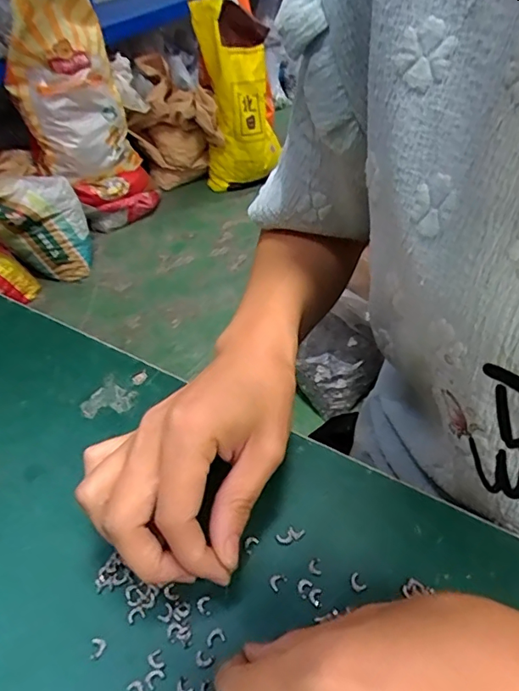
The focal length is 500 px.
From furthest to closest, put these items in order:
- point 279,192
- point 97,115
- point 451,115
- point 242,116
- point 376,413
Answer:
point 242,116 → point 97,115 → point 376,413 → point 279,192 → point 451,115

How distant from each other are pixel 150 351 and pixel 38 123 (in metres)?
0.81

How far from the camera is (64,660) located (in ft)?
0.72

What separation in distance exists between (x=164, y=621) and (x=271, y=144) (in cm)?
200.2

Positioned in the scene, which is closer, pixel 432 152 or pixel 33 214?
pixel 432 152

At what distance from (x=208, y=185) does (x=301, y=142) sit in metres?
1.91

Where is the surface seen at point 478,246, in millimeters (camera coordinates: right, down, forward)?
(84, -38, 191)

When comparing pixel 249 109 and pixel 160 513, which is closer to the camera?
pixel 160 513

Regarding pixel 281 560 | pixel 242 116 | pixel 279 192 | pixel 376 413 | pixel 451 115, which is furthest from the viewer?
pixel 242 116

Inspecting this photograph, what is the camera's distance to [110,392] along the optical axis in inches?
12.81

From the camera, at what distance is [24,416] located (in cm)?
32.0

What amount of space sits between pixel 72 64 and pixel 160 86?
0.42 meters

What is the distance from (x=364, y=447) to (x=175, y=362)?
3.469 ft

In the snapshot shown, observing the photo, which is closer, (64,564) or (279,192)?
(64,564)

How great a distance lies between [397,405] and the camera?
366 millimetres

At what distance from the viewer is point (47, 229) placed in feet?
5.66

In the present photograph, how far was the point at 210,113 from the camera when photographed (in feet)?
6.18

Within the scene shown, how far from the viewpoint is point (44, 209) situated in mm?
1707

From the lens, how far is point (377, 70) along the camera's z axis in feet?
0.70

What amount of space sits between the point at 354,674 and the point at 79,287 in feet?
5.83

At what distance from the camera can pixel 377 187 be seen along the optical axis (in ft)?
0.78

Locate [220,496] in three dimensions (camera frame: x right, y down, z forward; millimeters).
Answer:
(-18, 68, 225)

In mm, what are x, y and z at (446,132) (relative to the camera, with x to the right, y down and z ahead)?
(74, -84, 200)
